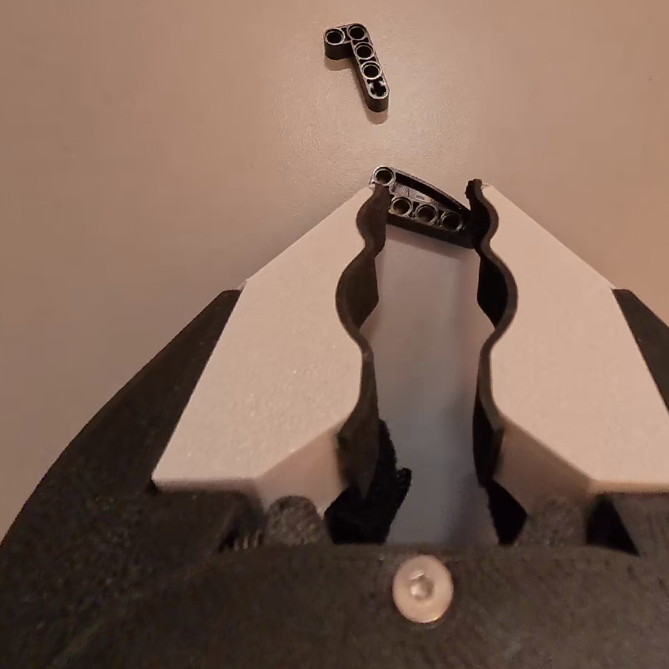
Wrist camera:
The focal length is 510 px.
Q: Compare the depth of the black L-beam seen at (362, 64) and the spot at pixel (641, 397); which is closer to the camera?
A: Closer: the spot at pixel (641, 397)
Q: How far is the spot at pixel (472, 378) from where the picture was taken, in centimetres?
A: The spot at pixel (472, 378) sits about 15.0 cm away.
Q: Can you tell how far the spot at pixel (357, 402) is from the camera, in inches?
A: Around 3.0 in.
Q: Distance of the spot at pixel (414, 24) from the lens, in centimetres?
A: Somewhere near 16.7 cm.
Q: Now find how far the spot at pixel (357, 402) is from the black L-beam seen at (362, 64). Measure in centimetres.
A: 13.0 cm or so.
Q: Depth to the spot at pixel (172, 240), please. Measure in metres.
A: Close to 0.162 m.
